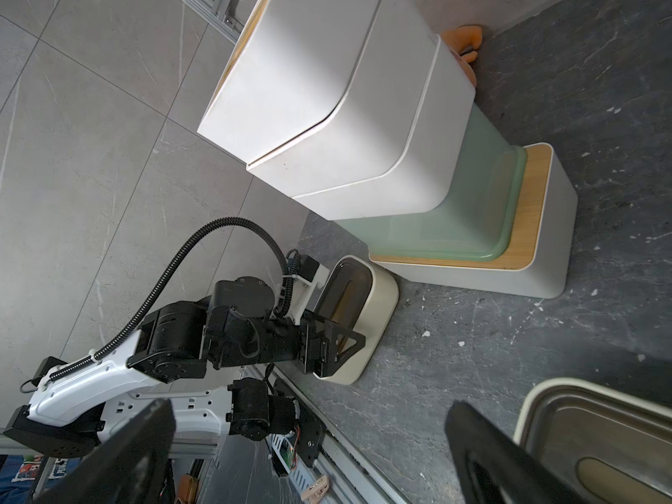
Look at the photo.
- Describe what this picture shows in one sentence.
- A black and white robot arm reaches toward a small cream container on a dark grey marbled surface, beside a stack of white and pale green boxes, with grey floor tiles in the background.
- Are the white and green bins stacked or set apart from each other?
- They are stacked on top of one another.
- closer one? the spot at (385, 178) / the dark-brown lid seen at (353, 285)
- The spot at (385, 178) is in front.
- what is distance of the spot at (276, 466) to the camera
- Roughly 545 mm.
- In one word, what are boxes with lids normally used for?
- Storage
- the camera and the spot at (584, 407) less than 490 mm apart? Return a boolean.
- true
